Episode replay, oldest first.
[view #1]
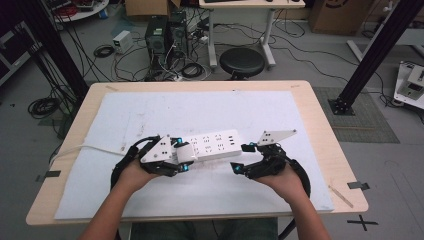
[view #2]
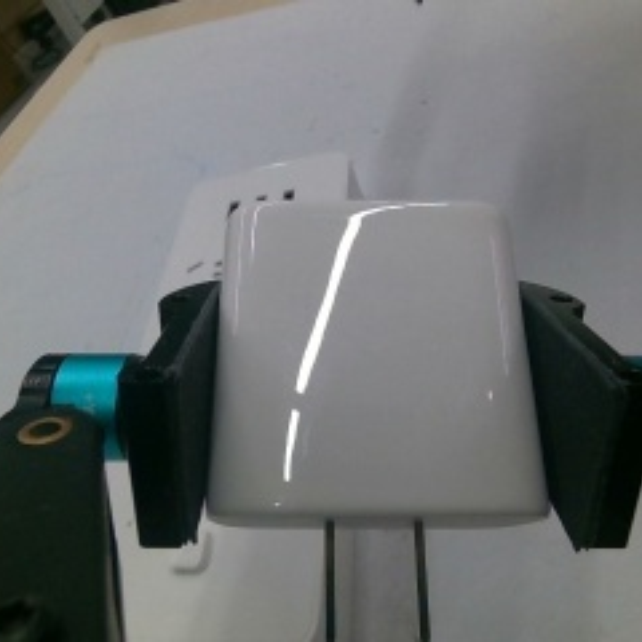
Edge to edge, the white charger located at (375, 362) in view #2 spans 4.6 cm.
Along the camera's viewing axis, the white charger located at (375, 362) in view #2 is 8.6 cm out.
